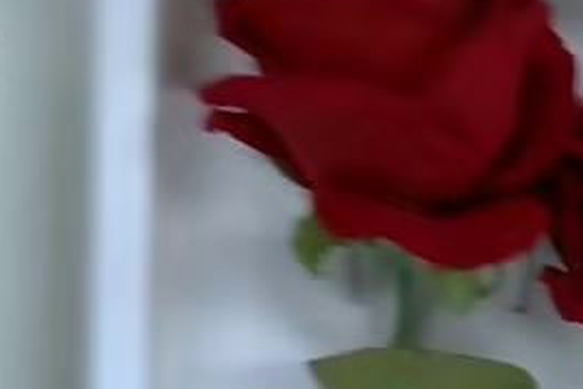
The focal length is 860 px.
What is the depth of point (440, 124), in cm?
17.2
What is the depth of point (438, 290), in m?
0.245
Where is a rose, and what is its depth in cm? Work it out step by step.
Position in the image: (440, 92)
Edge pixels: (262, 72), (573, 105)
Apparent size = sqrt((573 - 262)^2 + (105 - 72)^2) = 313 px
True size ≈ 6.7 cm
Distance = focal length * true size / apparent size = 860 * 6.7 / 313 = 18.4 cm
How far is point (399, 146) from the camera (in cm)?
17.5
